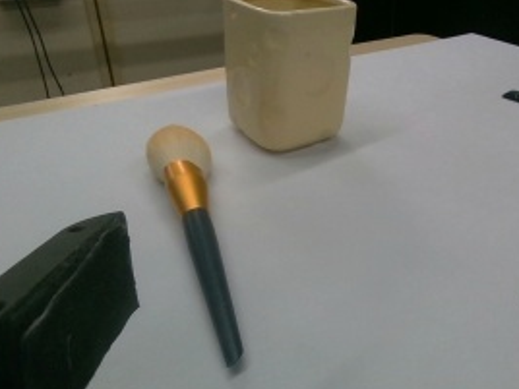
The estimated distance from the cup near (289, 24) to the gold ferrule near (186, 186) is 12.7 centimetres.
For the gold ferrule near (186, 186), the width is 2.3 centimetres.
